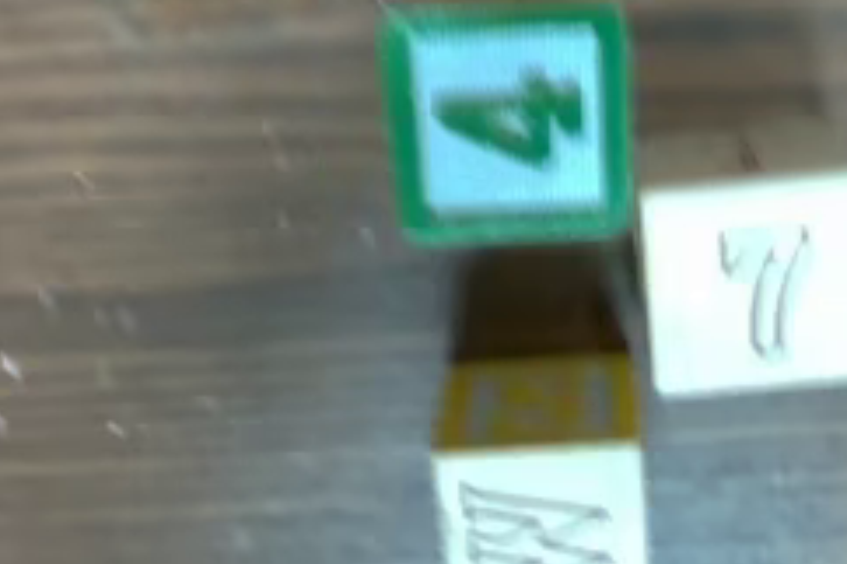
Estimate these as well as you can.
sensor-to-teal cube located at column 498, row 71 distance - 13.8 cm
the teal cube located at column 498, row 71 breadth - 3.0 cm
